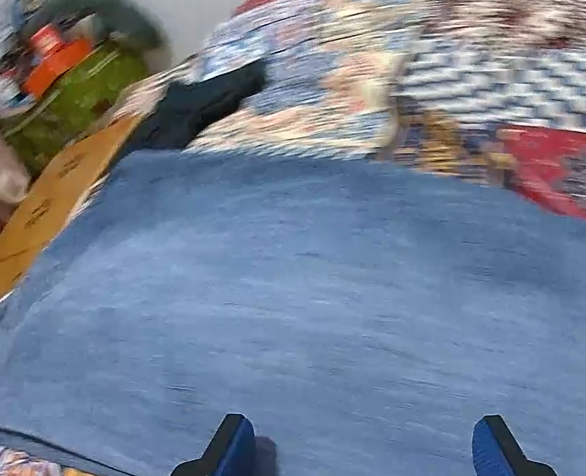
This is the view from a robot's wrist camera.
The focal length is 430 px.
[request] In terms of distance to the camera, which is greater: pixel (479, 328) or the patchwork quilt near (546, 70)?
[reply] the patchwork quilt near (546, 70)
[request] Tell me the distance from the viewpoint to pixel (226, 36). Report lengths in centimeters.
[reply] 71.0 centimeters
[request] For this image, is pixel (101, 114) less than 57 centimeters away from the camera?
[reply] no
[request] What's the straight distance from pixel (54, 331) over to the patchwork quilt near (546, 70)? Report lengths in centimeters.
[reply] 43.8 centimeters
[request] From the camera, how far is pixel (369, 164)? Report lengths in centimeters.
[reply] 23.4 centimeters
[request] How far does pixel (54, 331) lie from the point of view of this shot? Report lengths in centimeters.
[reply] 21.7 centimeters
